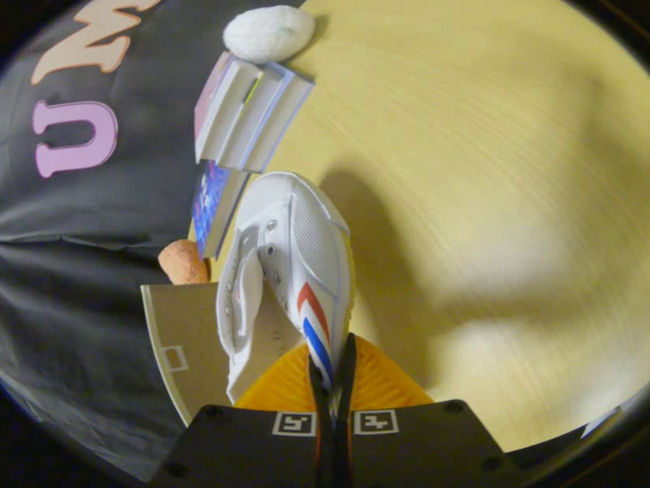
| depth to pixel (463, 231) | 15 cm |
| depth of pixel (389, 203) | 20 cm |
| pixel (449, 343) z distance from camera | 16 cm |
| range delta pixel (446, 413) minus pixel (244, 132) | -24 cm |
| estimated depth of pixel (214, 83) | 32 cm |
